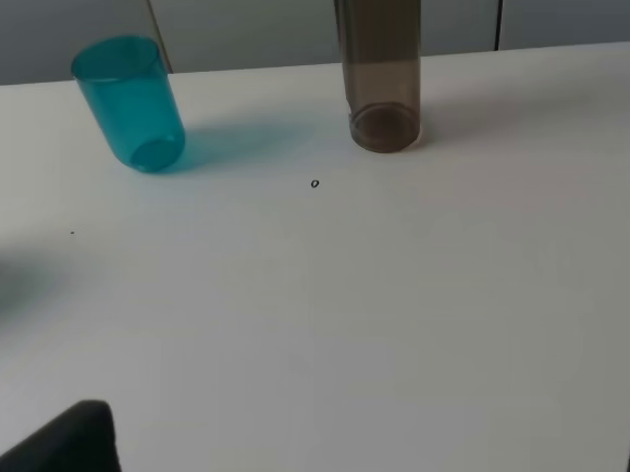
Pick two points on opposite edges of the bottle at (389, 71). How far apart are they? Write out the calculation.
True size: about 5.7 cm
Endpoints: (344, 71), (419, 71)
Size in the image = 419 - 344 = 75 px
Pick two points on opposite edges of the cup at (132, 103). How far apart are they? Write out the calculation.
True size: about 6.2 cm
Endpoints: (96, 122), (168, 86)
Size in the image = sqrt((168 - 96)^2 + (122 - 86)^2) = 80 px
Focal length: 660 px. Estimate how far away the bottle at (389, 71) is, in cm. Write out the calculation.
Distance from the camera = focal length * true size / size in the image = 660 * 5.7 / 75 = 50.2 cm
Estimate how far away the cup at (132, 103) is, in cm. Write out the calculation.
Distance from the camera = focal length * true size / size in the image = 660 * 6.2 / 80 = 51.1 cm
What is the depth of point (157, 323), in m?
0.453
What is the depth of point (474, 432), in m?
0.375
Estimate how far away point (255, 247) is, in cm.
49.7
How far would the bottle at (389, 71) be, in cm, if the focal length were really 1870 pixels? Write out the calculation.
Distance from the camera = focal length * true size / size in the image = 1870 * 5.7 / 75 = 142.1 cm
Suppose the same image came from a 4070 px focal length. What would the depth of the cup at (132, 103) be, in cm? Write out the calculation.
Distance from the camera = focal length * true size / size in the image = 4070 * 6.2 / 80 = 315.4 cm
